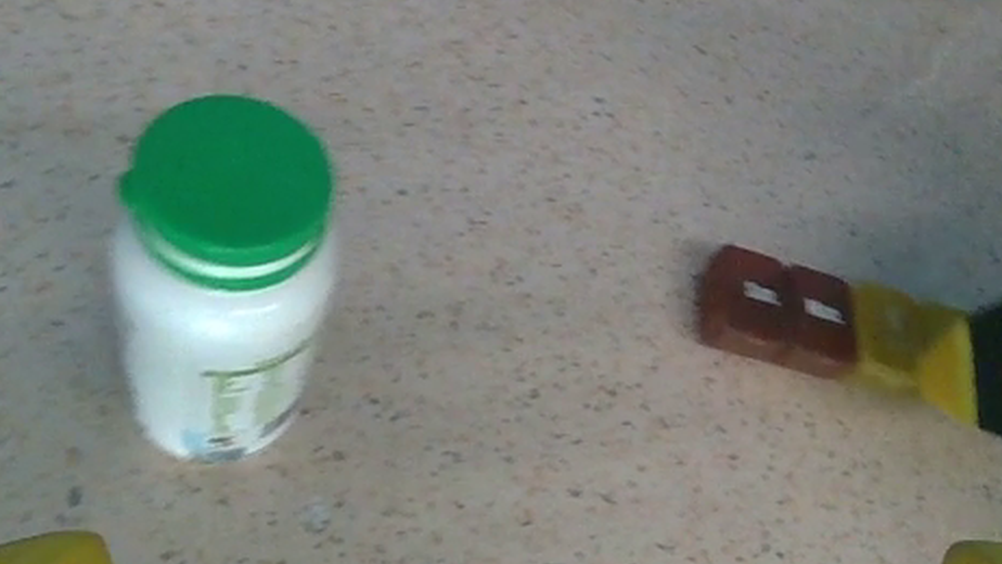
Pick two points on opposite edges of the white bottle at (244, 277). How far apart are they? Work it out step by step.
True size ~ 4.6 cm
Endpoints: (113, 277), (335, 277)
Apparent size = 335 - 113 = 222 px
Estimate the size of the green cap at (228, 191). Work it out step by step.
True size ~ 4.0 cm
Endpoints: (135, 145), (320, 237)
Apparent size = sqrt((320 - 135)**2 + (237 - 145)**2) = 207 px
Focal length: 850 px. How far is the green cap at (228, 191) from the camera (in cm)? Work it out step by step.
Distance = focal length * true size / apparent size = 850 * 4.0 / 207 = 16.4 cm
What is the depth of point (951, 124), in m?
0.455
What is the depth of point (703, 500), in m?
0.284
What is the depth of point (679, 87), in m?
0.398
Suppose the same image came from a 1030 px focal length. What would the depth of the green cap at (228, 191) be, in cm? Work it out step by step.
Distance = focal length * true size / apparent size = 1030 * 4.0 / 207 = 19.9 cm
